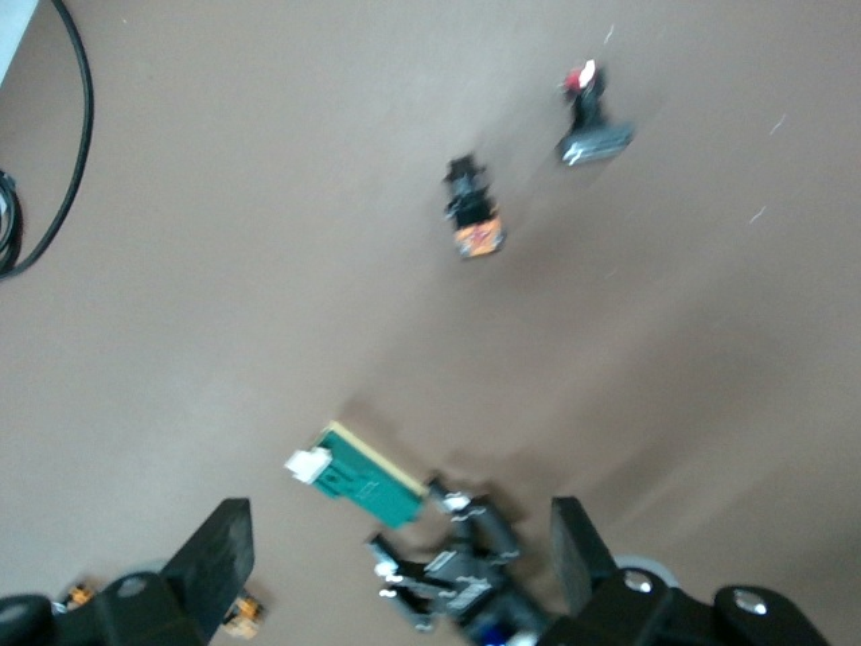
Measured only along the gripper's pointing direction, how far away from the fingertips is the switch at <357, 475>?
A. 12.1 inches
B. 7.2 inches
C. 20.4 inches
A
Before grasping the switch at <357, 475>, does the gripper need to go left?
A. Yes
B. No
A
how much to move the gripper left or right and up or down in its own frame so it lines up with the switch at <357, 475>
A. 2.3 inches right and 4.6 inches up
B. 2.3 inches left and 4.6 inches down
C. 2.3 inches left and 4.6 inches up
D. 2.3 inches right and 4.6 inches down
B
